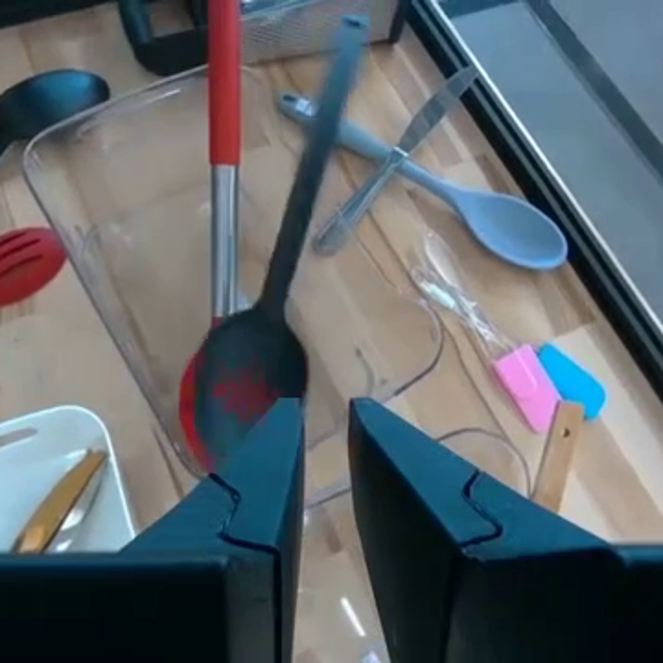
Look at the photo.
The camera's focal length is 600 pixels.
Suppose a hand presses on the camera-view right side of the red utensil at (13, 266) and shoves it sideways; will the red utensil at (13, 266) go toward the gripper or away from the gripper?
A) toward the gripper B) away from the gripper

B) away from the gripper

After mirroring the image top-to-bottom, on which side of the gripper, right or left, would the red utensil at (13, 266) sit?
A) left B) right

A) left

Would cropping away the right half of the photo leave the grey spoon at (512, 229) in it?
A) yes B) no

B) no

